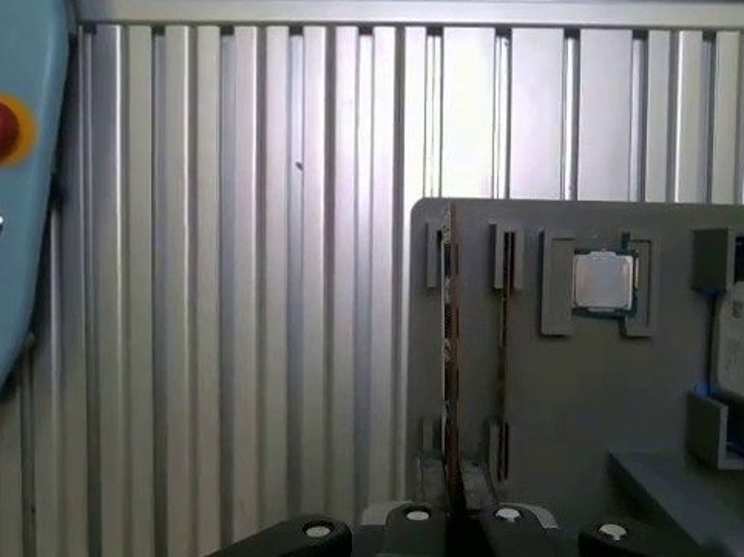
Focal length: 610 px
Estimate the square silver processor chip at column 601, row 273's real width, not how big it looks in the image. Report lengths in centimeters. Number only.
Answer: 3
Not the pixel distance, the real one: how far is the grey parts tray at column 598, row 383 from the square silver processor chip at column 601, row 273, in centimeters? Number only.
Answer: 6
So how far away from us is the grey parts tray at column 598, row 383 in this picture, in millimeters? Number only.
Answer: 347
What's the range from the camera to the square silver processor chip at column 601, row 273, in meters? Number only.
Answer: 0.34
